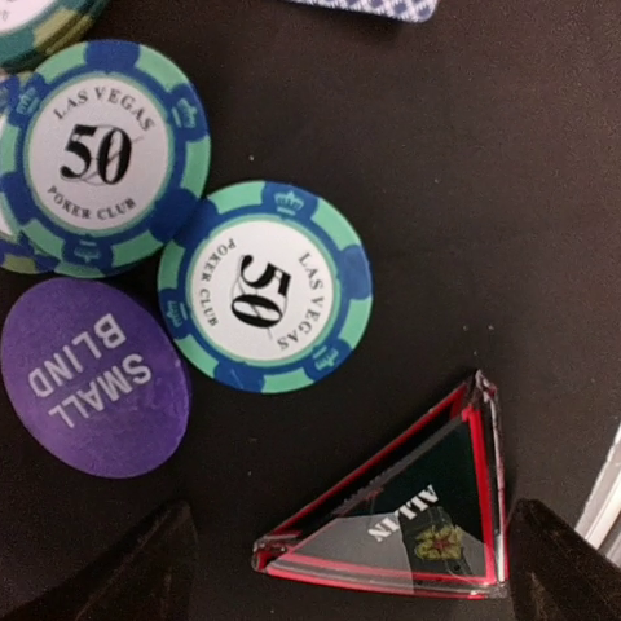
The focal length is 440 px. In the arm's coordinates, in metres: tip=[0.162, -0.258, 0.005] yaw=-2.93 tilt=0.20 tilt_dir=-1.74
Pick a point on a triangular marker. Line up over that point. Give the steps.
Triangular marker: at (410, 524)
Where the gripper would land: (351, 527)
Offset right in the image ≈ 0.013 m
Offset up in the image ≈ 0.003 m
Image right, in the arm's axes = (cos(yaw), sin(yaw)) = (cos(-2.93), sin(-2.93)) = (-0.978, -0.210)
Image up, in the arm's axes = (-sin(yaw), cos(yaw)) = (0.210, -0.978)
Move = offset right · image right + offset up · image up = 0.013 · (-0.978, -0.210) + 0.003 · (0.210, -0.978) = (-0.012, -0.006) m
Target = tip + move = (0.162, -0.258) + (-0.012, -0.006) = (0.150, -0.264) m
Length of the move = √((-0.012)² + (-0.006)²) = 0.013 m
Already lined up (within 0.02 m)? 0.013 < 0.02, so yes
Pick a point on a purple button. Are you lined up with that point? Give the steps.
Purple button: at (97, 384)
Where the gripper would land: (351, 527)
Offset right in the image ≈ -0.052 m
Offset up in the image ≈ 0.038 m
Image right, in the arm's axes = (cos(yaw), sin(yaw)) = (cos(-2.93), sin(-2.93)) = (-0.978, -0.210)
Image up, in the arm's axes = (-sin(yaw), cos(yaw)) = (0.210, -0.978)
Move = offset right · image right + offset up · image up = -0.052 · (-0.978, -0.210) + 0.038 · (0.210, -0.978) = (0.059, -0.026) m
Target = tip + move = (0.162, -0.258) + (0.059, -0.026) = (0.221, -0.284) m
Length of the move = √(0.059² + (-0.026)²) = 0.064 m
Lined up (within 0.02 m)? 0.064 ≥ 0.02, so no
